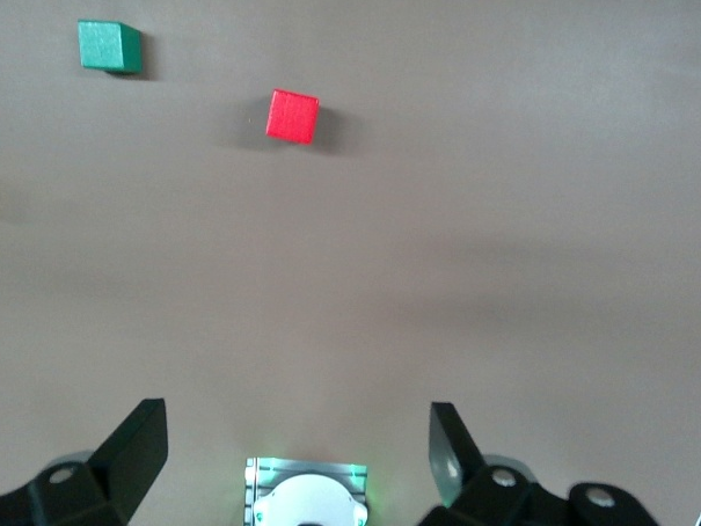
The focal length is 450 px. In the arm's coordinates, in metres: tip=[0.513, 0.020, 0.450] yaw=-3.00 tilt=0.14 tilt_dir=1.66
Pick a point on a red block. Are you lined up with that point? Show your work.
Red block: pixel (293, 118)
Going straight down, the gripper lands at: (323, 208)
Offset right in the image ≈ -0.031 m
Offset up in the image ≈ 0.115 m
Image right, in the arm's axes = (cos(yaw), sin(yaw)) = (cos(-3.00), sin(-3.00)) = (-0.990, -0.141)
Image up, in the arm's axes = (-sin(yaw), cos(yaw)) = (0.141, -0.990)
Move = offset right × image right + offset up × image up = -0.031 × (-0.990, -0.141) + 0.115 × (0.141, -0.990) = (0.047, -0.109) m
Goal = tip + move = (0.513, 0.020) + (0.047, -0.109) = (0.560, -0.089) m
Distance to move = √(0.047² + (-0.109)²) = 0.119 m
Lined up (within 0.02 m)? 0.119 ≥ 0.02, so no
